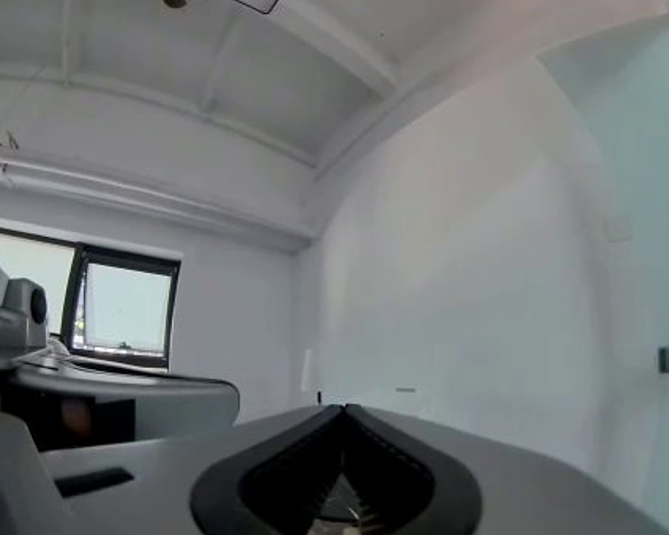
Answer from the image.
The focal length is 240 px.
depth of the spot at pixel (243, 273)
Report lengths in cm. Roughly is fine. Around 209 cm
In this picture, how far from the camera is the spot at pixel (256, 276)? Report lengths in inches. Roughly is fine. Around 85 in
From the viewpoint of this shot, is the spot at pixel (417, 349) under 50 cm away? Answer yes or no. No
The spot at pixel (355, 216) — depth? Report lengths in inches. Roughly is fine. Around 68 in
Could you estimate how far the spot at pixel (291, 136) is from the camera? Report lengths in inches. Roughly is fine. Around 100 in
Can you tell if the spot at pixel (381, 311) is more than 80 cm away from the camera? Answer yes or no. Yes
